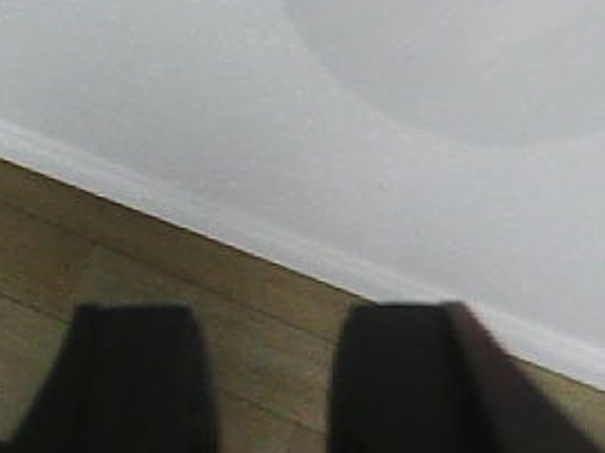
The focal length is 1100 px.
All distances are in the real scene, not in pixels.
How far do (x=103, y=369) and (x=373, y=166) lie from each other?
22.3 cm

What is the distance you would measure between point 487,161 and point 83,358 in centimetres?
23.1

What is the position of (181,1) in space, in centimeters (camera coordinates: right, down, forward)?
(-3.6, -6.7, 32.2)

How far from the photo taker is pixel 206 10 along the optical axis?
322 millimetres

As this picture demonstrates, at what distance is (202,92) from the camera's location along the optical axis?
0.32m

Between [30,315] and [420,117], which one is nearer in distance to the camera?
[420,117]

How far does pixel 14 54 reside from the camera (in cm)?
31.6

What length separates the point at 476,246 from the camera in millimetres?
310

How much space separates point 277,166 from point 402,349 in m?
0.20

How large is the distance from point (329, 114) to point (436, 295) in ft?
0.19

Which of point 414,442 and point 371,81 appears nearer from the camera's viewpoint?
point 414,442

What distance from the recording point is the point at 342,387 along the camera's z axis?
114mm

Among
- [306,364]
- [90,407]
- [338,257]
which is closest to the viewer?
[90,407]

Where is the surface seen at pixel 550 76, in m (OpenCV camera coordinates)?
(0.072, -0.044, 0.323)

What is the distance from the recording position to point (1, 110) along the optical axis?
31.2 centimetres

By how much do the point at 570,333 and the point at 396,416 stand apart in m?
0.21

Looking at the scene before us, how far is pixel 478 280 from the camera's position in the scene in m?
0.31

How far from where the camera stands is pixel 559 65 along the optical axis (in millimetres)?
323

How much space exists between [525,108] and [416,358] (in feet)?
0.72

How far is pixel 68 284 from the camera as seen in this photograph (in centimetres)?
110.1

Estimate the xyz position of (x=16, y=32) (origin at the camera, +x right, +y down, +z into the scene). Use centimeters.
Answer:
(-8.4, -5.7, 31.7)

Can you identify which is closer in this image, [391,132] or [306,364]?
[391,132]

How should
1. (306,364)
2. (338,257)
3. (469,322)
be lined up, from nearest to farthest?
(469,322)
(338,257)
(306,364)
